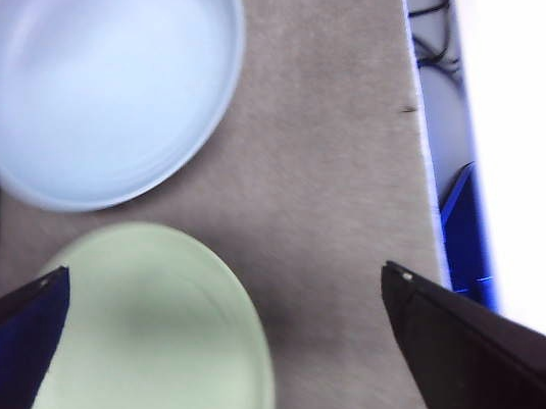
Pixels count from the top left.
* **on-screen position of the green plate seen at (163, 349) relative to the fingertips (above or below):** below
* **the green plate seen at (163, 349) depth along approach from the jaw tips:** 14.9 cm
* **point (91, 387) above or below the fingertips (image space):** below
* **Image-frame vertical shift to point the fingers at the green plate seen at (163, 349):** down
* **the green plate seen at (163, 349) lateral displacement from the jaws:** left by 4.4 cm
